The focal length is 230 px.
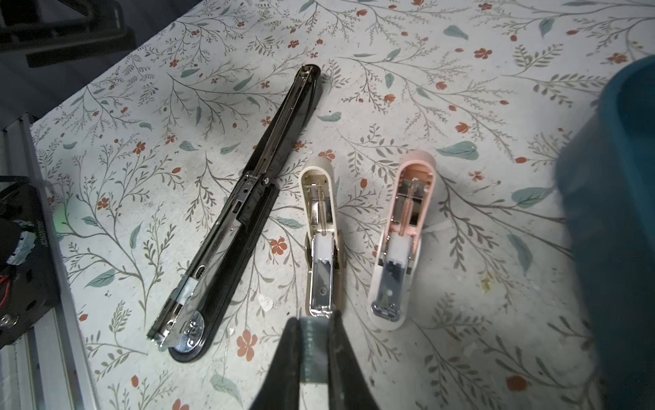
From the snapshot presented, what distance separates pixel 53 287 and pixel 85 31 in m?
0.245

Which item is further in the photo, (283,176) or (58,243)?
(58,243)

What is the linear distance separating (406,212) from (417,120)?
12.0 cm

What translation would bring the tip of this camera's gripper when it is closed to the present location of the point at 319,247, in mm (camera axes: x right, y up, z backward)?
(4, 16, -80)

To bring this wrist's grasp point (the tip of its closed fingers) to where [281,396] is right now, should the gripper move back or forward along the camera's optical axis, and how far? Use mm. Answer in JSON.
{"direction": "back", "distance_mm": 36}

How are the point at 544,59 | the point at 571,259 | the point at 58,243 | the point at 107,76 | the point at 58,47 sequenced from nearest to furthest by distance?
the point at 58,47, the point at 571,259, the point at 544,59, the point at 58,243, the point at 107,76

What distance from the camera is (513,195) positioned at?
0.593 feet

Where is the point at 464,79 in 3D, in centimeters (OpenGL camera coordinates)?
(15.6, 11.7, -24.0)

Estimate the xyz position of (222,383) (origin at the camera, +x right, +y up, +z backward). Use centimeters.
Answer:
(-6.8, -12.6, -16.9)

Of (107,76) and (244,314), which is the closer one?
(244,314)

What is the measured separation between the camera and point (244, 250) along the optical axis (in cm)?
20.2

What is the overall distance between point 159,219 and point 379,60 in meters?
0.305

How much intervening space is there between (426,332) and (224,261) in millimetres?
160

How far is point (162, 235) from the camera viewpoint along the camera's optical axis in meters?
0.237

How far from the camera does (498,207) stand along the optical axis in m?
0.179

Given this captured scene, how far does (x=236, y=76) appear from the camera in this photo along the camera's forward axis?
0.327 metres

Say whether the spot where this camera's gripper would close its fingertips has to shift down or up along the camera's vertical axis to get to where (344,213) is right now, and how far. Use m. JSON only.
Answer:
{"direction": "up", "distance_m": 0.039}

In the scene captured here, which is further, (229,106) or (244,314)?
(229,106)

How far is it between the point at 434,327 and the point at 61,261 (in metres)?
0.371

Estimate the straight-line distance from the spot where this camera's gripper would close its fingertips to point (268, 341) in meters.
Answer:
0.100

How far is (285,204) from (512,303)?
18.4cm

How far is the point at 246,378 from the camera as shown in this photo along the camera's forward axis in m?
0.167

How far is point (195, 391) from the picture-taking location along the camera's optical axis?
0.170 m

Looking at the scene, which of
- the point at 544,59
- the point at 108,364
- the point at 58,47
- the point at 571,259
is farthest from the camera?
the point at 544,59

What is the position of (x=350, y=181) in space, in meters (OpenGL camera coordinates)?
(0.033, 0.016, -0.217)

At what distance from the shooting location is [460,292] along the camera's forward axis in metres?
0.161

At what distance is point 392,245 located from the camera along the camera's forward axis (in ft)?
0.540
